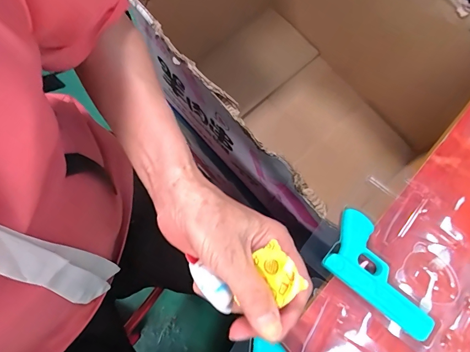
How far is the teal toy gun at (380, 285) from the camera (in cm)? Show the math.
Edges: (330, 252), (431, 334)
Physical span ≈ 11.7 cm
Span in pixels = √((431 - 330)² + (334 - 252)²) = 130 px
Focal length ≈ 340 px
Distance = focal length × physical span / span in pixels = 340 × 11.7 / 130 = 30.6 cm
